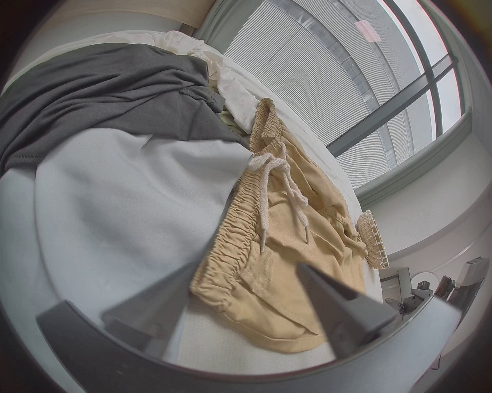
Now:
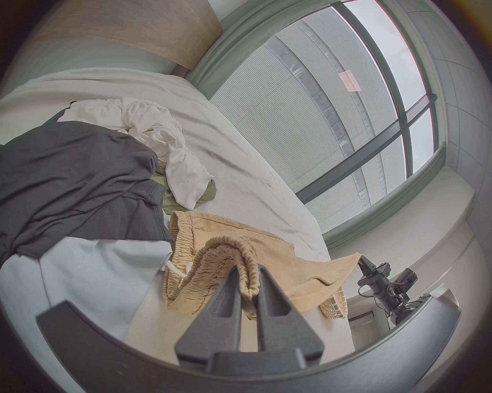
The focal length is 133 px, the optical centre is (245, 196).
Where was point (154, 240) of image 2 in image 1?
[229, 141]
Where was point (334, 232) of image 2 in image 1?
[362, 190]
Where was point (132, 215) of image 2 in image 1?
[196, 112]
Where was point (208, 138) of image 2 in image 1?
[239, 80]
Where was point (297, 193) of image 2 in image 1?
[326, 146]
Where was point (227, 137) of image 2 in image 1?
[254, 83]
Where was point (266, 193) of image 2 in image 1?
[305, 137]
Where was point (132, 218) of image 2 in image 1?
[196, 116]
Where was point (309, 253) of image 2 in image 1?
[349, 202]
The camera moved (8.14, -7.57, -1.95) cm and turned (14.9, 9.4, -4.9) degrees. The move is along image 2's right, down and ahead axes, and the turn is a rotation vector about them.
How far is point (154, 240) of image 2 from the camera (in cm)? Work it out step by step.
Same point in image 1: (229, 141)
Lens distortion: too large to triangulate
Estimated depth ≈ 14.0 cm
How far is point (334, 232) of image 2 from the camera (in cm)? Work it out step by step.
Same point in image 1: (362, 190)
Lens distortion: too large to triangulate
Estimated depth ≈ 152.0 cm
